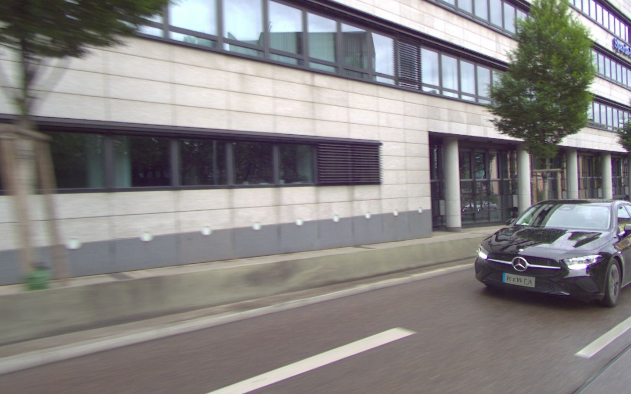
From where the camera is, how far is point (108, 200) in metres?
9.33

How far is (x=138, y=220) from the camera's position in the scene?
31.9 ft

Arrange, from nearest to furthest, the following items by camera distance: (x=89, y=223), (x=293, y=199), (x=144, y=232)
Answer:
(x=89, y=223) < (x=144, y=232) < (x=293, y=199)

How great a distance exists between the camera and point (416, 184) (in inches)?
653

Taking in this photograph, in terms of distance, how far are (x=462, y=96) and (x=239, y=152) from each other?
11192 millimetres

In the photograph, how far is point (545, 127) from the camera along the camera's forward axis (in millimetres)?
14146

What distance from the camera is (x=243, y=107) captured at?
37.9 ft

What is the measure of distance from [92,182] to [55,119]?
1692 mm

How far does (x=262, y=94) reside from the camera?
1201cm

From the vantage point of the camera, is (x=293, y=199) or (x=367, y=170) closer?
(x=293, y=199)

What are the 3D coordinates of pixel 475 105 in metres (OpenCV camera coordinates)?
(7.17, -3.97, 19.60)

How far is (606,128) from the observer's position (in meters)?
31.6

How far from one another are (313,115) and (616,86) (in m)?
31.0

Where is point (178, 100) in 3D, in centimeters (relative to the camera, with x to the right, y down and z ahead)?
(-330, -223, 1037)

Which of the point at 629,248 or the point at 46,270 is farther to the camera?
the point at 46,270

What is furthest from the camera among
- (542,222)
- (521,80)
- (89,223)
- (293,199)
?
(521,80)

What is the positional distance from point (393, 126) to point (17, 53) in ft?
41.4

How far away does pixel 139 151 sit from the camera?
20013mm

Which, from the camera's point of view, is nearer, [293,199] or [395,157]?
[293,199]

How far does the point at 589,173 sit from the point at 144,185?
33.7 meters

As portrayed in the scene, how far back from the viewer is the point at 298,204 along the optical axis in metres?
12.8

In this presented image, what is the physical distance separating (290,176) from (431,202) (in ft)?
22.2

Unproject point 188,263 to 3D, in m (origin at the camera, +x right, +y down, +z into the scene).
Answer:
(-3.03, 1.52, 10.37)
